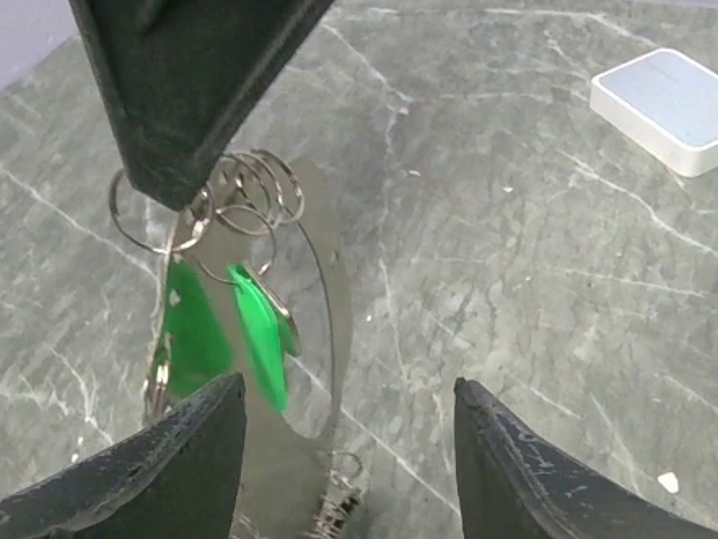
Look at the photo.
Query: Camera-to-point at (245, 202) range in inches? Answer in JSON.
Result: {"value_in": 6.9}
Query: Camera-to-point at (17, 525) range in inches? Answer in JSON.
Result: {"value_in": 2.8}
Query: Camera-to-point at (127, 43) range in inches? Answer in JSON.
Result: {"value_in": 5.1}
Query: Camera-to-point at (604, 87) range in inches? Answer in JSON.
Result: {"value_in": 19.2}
Query: Camera-to-point at (318, 70) range in inches? Answer in JSON.
Result: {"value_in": 23.8}
Query: Camera-to-point at (593, 236) range in inches? Answer in JSON.
Result: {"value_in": 16.8}
Query: Estimate the distance between the camera and the point at (464, 240). Answer in inches. Answer in JSON.
Result: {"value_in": 17.4}
